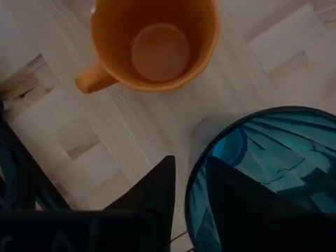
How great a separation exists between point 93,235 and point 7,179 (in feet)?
0.99

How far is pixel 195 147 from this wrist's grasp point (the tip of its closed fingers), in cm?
15.8

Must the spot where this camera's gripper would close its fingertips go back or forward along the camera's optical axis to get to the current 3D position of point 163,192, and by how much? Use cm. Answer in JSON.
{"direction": "back", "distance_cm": 4.1}

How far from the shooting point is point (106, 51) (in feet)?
0.56

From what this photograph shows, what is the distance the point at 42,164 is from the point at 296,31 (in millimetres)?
383

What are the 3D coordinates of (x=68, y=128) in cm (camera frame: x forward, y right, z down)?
(30.5, -13.3, 0.3)

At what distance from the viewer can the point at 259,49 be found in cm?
29.3

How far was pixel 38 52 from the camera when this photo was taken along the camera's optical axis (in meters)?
0.29

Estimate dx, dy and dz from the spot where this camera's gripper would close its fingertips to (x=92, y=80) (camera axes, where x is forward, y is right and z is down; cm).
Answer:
(6.3, -6.8, -5.5)

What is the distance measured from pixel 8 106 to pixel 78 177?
132 millimetres

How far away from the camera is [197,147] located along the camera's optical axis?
0.27 m

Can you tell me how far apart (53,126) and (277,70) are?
0.31 meters

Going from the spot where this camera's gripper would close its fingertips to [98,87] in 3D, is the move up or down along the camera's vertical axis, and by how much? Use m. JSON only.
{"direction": "up", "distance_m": 0.051}

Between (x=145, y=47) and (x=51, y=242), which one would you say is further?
(x=145, y=47)

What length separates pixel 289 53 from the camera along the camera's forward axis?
294 mm

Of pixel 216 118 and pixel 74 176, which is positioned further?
pixel 74 176

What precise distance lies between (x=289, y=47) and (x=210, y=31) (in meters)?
0.18

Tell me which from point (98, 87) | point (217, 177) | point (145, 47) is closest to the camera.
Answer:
point (217, 177)

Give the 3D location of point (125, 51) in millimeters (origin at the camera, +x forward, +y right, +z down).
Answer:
(219, -41, -72)

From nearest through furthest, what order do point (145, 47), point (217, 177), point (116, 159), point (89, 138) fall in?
point (217, 177) → point (145, 47) → point (116, 159) → point (89, 138)

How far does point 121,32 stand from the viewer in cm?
20.2

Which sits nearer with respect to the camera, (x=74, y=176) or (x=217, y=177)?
(x=217, y=177)

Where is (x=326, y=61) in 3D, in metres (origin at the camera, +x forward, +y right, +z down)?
(0.296, 0.209, -0.085)

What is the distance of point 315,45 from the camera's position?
0.29 m

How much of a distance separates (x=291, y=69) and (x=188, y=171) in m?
0.19

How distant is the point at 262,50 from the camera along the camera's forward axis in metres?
0.29

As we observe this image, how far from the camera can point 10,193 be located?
264 mm
